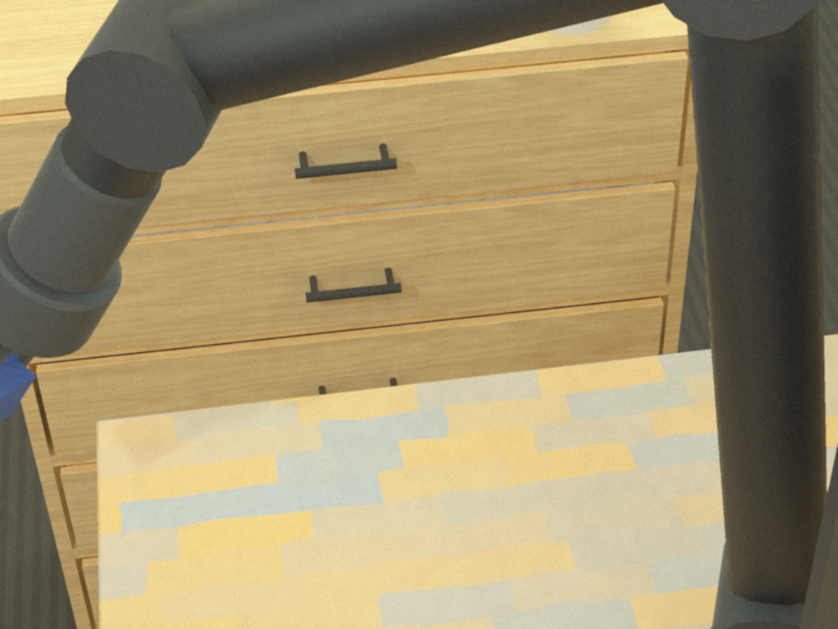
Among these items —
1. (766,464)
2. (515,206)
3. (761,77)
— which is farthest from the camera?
(515,206)

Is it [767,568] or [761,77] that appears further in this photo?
[767,568]

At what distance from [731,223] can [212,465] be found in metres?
0.552

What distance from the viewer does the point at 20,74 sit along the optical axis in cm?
170.9

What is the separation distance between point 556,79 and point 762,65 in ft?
3.238

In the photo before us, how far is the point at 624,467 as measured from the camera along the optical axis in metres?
1.255

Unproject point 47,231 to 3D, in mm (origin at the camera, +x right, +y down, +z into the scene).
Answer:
(-200, -45, 948)

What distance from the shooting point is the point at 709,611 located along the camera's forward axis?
3.806 ft

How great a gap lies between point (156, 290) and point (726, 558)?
0.938 meters

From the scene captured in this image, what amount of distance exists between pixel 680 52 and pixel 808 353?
918 millimetres

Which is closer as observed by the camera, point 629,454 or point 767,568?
point 767,568

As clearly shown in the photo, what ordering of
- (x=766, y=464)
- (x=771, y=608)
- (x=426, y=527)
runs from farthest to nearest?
(x=426, y=527) → (x=771, y=608) → (x=766, y=464)

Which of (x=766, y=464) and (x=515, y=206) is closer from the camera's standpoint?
(x=766, y=464)

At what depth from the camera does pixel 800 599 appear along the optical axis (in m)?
0.991

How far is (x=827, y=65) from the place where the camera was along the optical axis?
10.320ft

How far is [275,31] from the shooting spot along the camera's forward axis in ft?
2.731

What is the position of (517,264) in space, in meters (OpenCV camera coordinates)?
(0.106, -0.053, 1.895)

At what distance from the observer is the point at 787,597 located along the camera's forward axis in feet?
3.238

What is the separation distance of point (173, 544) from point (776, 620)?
0.434 meters

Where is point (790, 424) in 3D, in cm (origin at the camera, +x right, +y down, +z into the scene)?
(19.0, 5.6, 90.1)

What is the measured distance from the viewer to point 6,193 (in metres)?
1.740

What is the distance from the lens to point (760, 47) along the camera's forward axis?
75.2 cm

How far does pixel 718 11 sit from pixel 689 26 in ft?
0.143
